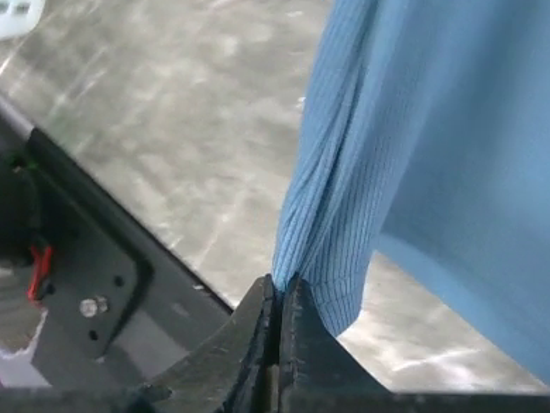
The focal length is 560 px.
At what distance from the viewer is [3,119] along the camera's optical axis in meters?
0.35

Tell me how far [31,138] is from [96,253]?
0.09m

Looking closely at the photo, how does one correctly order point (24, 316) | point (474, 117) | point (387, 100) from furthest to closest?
1. point (24, 316)
2. point (474, 117)
3. point (387, 100)

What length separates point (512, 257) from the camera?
7.54 inches

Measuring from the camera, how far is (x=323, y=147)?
144 millimetres

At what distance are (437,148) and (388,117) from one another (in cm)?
5.5

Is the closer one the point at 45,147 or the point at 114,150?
the point at 114,150

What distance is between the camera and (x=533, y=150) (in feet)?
0.60

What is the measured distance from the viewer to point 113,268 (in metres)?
0.29

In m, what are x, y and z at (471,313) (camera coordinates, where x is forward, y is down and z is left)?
(0.205, 0.041, -0.075)

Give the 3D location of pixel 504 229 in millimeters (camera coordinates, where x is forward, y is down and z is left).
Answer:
(192, 8, -81)

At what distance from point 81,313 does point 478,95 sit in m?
0.24

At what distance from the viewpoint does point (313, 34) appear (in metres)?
0.23

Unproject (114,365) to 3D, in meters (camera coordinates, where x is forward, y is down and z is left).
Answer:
(0.311, 0.089, 0.089)

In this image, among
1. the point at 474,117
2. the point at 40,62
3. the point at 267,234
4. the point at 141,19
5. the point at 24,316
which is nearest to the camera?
the point at 474,117

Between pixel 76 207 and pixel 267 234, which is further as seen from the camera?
pixel 76 207

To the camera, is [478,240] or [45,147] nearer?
[478,240]

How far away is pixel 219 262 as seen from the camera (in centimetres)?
27.0

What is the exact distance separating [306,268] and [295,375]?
0.07m

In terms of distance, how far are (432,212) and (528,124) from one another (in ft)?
0.15

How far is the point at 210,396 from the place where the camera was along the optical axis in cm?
7.3

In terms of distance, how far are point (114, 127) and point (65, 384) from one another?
15.9cm

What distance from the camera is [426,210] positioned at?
0.21 metres
